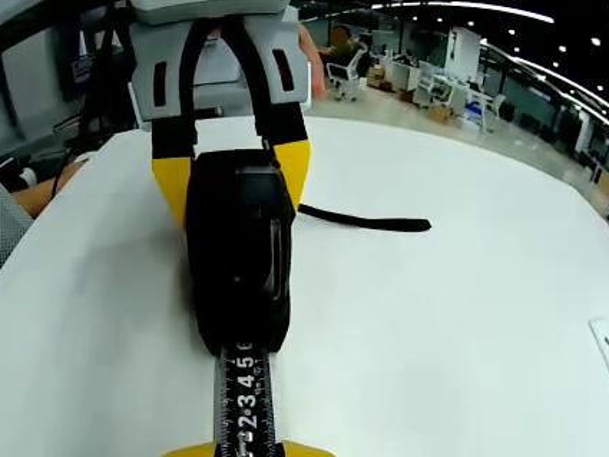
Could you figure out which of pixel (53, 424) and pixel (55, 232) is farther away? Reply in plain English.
Looks like pixel (55, 232).

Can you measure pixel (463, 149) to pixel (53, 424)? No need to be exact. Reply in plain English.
Roughly 69 cm in a straight line.

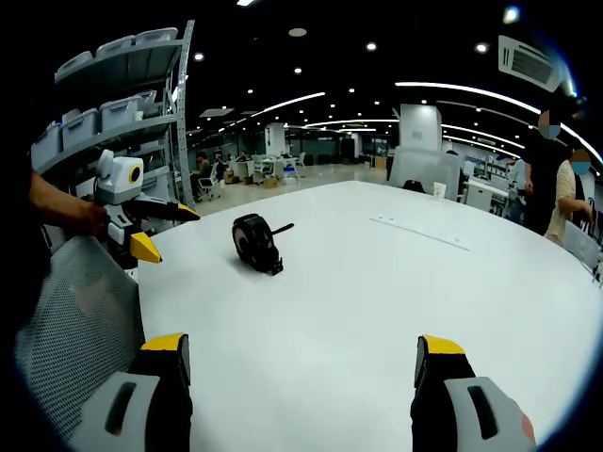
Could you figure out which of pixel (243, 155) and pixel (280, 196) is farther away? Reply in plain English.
Looks like pixel (243, 155).

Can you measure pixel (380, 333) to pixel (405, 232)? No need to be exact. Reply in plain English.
Roughly 33 cm in a straight line.

